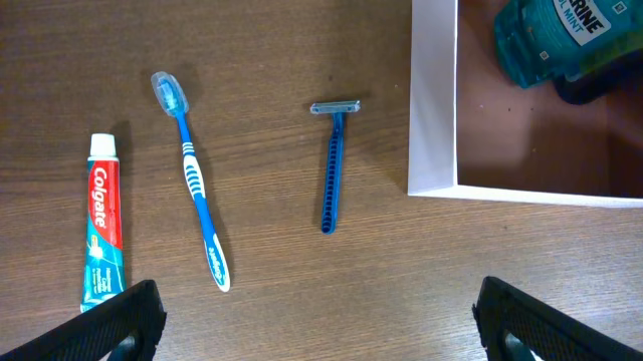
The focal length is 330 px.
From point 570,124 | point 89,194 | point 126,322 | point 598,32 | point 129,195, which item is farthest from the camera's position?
point 570,124

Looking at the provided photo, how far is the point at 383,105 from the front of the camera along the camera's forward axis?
29.8 cm

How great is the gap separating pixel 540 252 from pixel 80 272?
39.8 centimetres

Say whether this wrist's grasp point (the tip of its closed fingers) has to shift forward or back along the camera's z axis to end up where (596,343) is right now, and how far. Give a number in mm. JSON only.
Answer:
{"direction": "back", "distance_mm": 37}

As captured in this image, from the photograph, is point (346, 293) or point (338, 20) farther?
point (338, 20)

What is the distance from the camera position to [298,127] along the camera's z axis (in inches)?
11.50

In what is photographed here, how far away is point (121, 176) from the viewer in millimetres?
279

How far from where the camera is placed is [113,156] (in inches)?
10.47

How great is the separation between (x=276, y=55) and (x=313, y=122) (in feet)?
0.24

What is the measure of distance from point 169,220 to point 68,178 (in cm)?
9.3

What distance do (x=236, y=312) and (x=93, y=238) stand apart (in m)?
0.13

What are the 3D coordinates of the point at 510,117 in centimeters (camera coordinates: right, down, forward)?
(17.6, -5.9, 30.3)

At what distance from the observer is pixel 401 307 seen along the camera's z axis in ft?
0.92

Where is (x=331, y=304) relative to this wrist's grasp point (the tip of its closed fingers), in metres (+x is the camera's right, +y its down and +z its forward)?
(0.008, 0.071, 0.182)

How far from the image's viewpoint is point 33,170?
0.28 m

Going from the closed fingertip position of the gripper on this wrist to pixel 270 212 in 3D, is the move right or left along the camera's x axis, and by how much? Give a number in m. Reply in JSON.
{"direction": "left", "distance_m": 0.044}

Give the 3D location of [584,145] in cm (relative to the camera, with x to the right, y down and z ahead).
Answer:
(24.6, -3.3, 30.3)

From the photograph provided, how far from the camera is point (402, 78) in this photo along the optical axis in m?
0.30

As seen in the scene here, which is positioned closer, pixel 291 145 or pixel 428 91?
pixel 428 91

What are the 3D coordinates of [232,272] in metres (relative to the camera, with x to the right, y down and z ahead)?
(-0.076, 0.077, 0.276)

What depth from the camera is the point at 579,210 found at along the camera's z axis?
0.30 meters

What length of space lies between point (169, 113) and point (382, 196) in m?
0.20

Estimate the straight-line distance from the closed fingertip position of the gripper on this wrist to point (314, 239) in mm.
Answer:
188

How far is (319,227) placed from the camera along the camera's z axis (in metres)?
0.28

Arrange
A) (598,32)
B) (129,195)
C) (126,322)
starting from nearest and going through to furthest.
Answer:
(126,322) → (598,32) → (129,195)

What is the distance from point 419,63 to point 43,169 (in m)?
0.34

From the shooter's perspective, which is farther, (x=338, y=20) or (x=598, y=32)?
(x=338, y=20)
